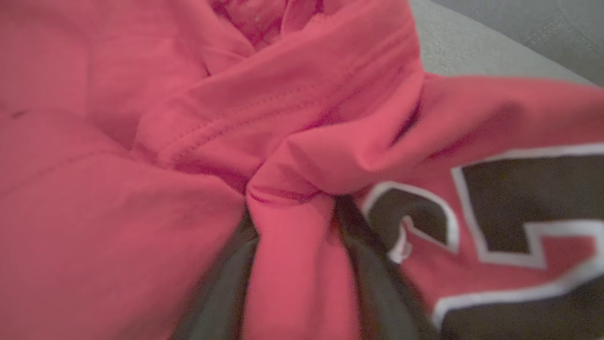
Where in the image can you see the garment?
[141,189]

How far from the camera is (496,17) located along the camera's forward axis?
30.8 centimetres
